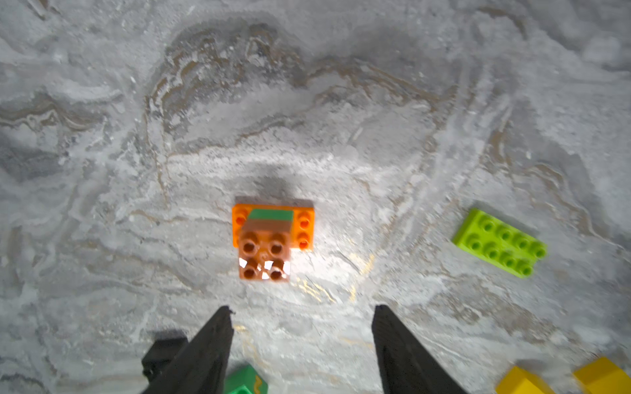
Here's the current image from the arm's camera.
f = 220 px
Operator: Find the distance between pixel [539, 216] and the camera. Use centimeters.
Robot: Around 19.1cm.
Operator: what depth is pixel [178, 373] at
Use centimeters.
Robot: The depth is 6.1cm.
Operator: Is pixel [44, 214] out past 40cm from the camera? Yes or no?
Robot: No
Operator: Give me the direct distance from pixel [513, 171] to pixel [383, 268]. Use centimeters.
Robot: Approximately 12.3cm.
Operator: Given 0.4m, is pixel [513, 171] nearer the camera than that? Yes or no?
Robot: Yes
